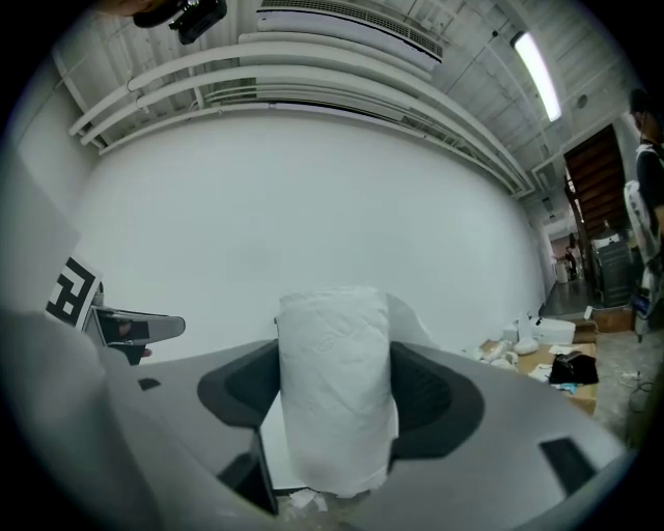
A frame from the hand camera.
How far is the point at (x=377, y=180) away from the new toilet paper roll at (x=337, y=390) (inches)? Looks like 41.1in.
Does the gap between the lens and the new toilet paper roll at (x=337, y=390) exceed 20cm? No.
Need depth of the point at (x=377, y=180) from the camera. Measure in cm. 88.7cm or so.
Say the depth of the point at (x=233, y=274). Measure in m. Maybe 0.578m.
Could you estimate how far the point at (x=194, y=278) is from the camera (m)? It's 0.534m away.
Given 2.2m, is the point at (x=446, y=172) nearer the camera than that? Yes.
